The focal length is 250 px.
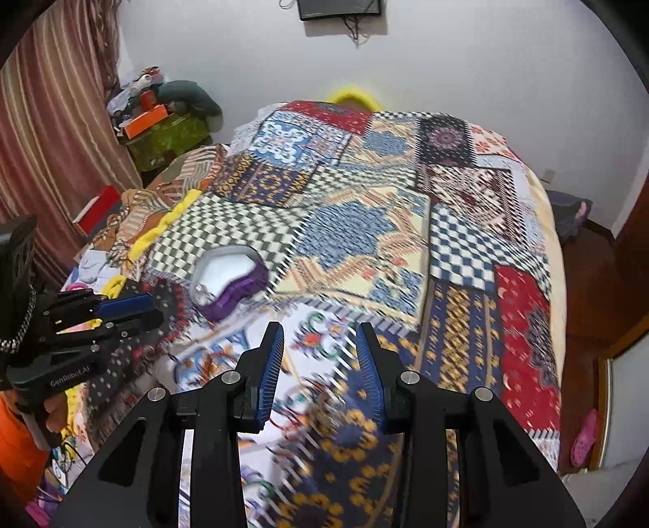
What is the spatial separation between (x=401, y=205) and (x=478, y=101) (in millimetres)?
1128

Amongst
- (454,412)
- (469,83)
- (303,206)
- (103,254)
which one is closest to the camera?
(454,412)

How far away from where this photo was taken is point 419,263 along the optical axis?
0.266 metres

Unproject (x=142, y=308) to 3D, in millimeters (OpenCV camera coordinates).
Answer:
(-145, 33, 171)

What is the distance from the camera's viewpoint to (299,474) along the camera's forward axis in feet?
0.428

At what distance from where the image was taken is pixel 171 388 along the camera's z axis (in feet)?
0.611

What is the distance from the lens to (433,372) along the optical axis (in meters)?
0.189

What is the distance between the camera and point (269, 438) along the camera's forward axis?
0.154 m

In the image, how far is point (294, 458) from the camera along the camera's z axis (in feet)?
0.461

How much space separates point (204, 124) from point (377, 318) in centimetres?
179.9

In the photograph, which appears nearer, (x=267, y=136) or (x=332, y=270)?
(x=332, y=270)

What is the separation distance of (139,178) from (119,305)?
71.31 inches

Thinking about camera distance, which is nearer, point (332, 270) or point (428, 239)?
point (332, 270)

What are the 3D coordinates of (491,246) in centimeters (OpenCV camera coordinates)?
(25.1, -3.2, 29.5)

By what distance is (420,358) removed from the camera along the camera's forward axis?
20.1cm

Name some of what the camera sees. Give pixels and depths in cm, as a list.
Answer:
- patchwork bedspread (365, 227): 32.0 cm

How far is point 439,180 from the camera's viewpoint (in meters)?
0.435

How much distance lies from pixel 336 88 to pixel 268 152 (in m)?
0.929
